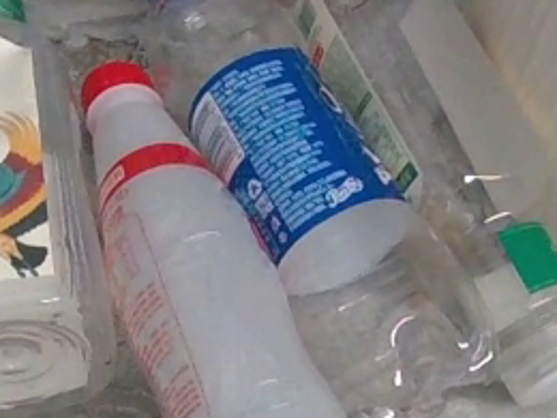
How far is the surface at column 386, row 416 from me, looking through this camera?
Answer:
29.2 centimeters
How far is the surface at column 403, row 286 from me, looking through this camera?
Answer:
31.1 centimeters
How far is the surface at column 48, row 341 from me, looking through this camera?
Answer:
24.2 centimeters
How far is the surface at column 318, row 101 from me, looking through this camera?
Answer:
31.2 centimeters
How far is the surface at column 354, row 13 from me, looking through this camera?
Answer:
35.8 centimeters
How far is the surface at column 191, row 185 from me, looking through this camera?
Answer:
29.1 centimeters
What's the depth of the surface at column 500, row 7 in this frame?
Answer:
34.7 centimeters
